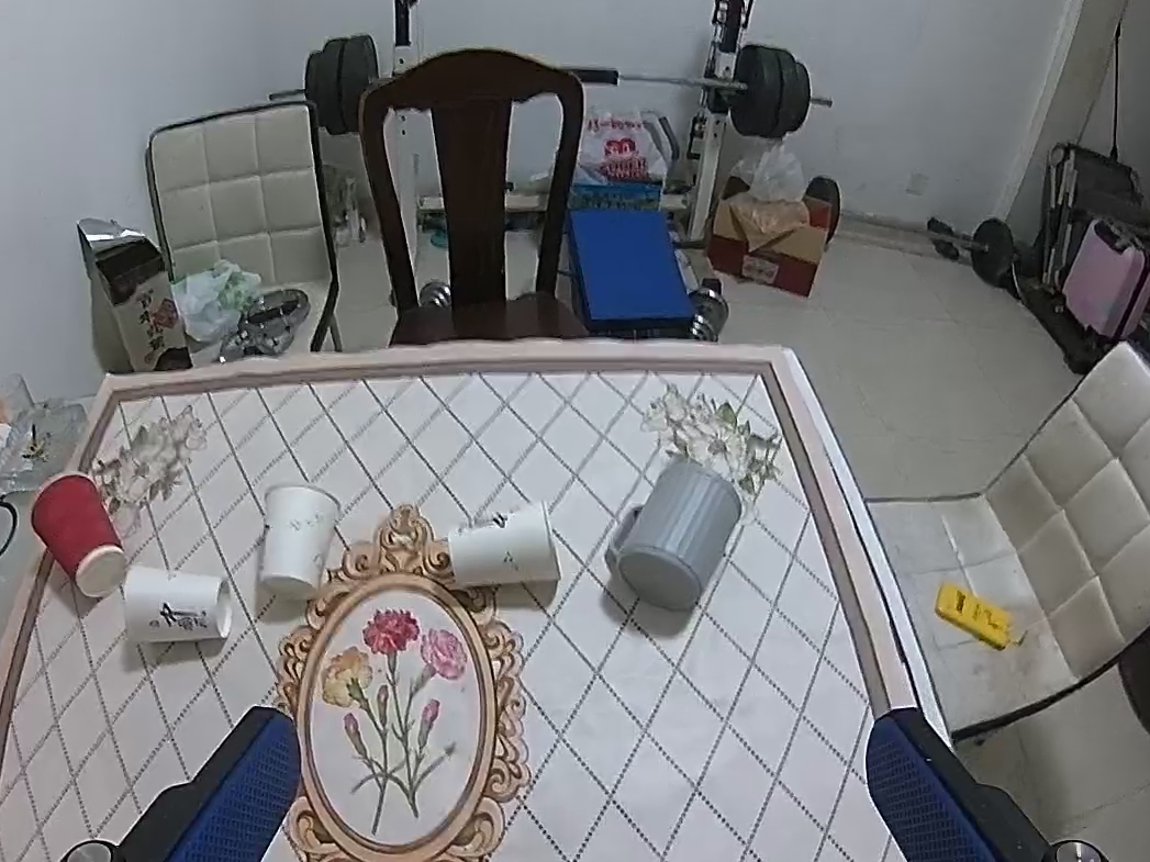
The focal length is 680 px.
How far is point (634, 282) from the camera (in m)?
1.763
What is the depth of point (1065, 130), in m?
2.029
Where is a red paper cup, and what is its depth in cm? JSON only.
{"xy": [73, 523], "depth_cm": 52.1}
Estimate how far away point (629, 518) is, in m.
0.646
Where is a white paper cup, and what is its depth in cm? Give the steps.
Position in the image: (512, 548)
Edges: (450, 554), (553, 540)
Span in the image = sqrt((553 - 450)**2 + (554 - 540)**2) = 104 px
Actual span ~ 8.7 cm
Distance = focal length * actual span / span in the image = 680 * 8.7 / 104 = 56.9 cm
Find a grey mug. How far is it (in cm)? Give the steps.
Position in the image: (665, 548)
Edges: (641, 599), (705, 469)
Span in the image = sqrt((705 - 641)**2 + (599 - 469)**2) = 145 px
Actual span ~ 12.7 cm
Distance = focal length * actual span / span in the image = 680 * 12.7 / 145 = 59.6 cm
